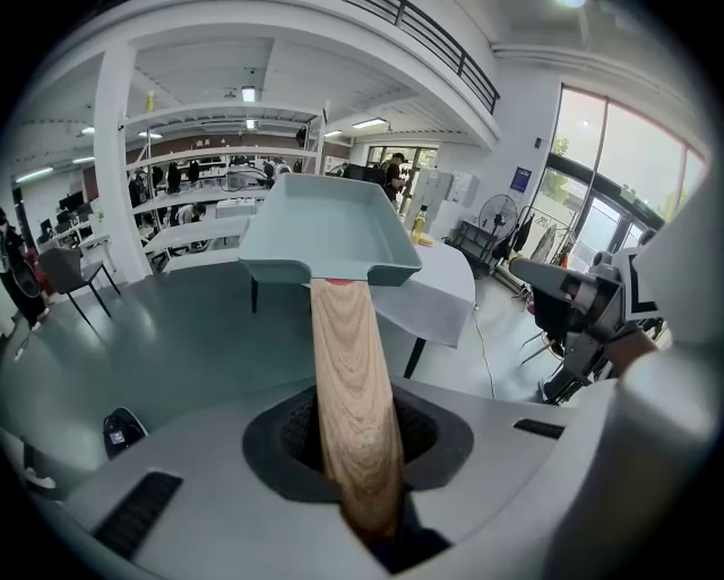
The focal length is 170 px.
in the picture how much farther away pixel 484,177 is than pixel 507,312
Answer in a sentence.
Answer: Relative to pixel 507,312, pixel 484,177 is further back by 0.60 m.
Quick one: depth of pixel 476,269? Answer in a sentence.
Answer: In camera coordinates, pixel 476,269 has a depth of 2.96 m.
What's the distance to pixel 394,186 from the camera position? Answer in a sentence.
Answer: The camera sees pixel 394,186 at a depth of 2.44 m.
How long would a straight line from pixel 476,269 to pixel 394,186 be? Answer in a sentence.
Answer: A straight line from pixel 476,269 to pixel 394,186 would be 2.20 m long.
